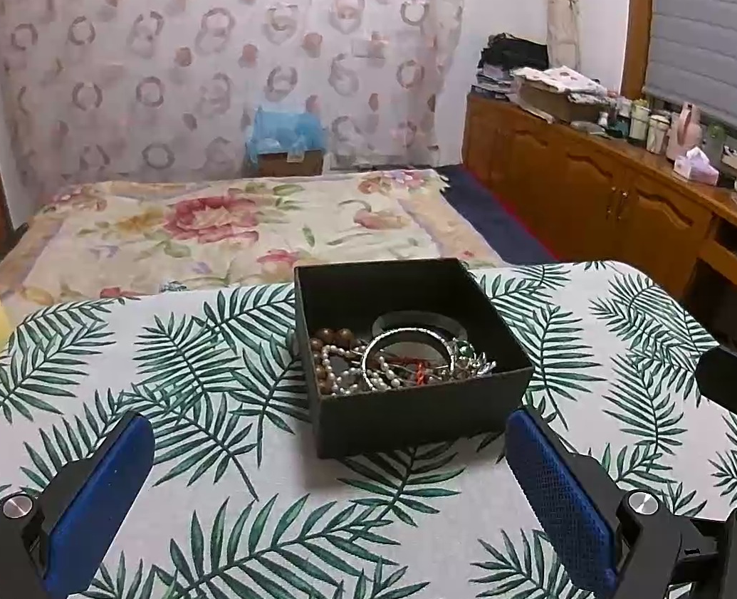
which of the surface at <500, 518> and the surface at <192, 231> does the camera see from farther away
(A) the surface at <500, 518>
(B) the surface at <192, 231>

(B)

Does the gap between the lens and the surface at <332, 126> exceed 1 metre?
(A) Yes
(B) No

(A)

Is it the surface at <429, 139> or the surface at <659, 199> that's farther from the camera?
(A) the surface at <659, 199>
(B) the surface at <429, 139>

(B)

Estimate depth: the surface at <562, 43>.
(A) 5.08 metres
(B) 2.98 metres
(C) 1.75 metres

(C)

